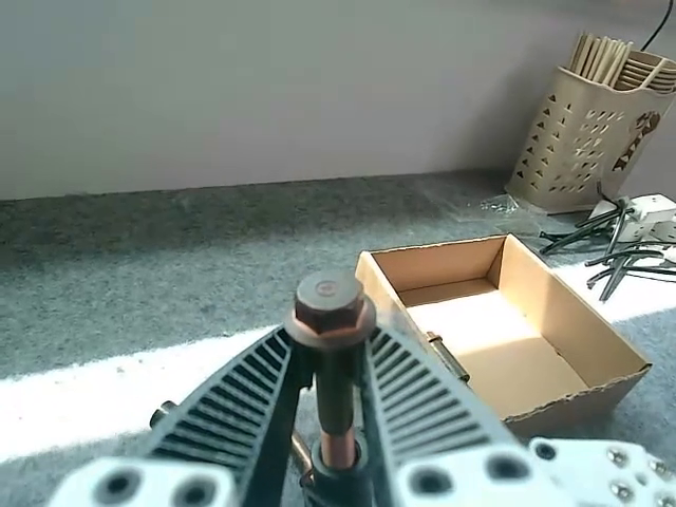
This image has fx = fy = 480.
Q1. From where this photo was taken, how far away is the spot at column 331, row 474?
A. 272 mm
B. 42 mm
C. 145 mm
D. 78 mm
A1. C

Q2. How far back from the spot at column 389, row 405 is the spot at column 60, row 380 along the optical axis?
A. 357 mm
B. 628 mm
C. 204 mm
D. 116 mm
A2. C

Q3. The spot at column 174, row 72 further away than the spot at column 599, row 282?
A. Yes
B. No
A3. B

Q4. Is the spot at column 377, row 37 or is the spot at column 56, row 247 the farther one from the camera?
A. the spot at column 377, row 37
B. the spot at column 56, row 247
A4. A

